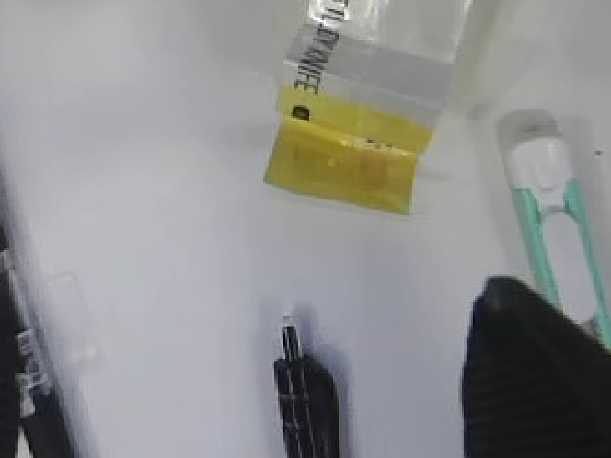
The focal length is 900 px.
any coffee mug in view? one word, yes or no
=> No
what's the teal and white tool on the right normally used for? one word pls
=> Cutting
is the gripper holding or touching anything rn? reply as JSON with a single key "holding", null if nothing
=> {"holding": null}
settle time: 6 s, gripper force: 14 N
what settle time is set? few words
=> 6 s
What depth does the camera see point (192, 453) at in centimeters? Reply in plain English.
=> The estimated depth of point (192, 453) from the camera is 26.7 centimeters.
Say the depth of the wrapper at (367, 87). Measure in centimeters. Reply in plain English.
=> In this image, the depth of the wrapper at (367, 87) is roughly 21.0 centimeters.
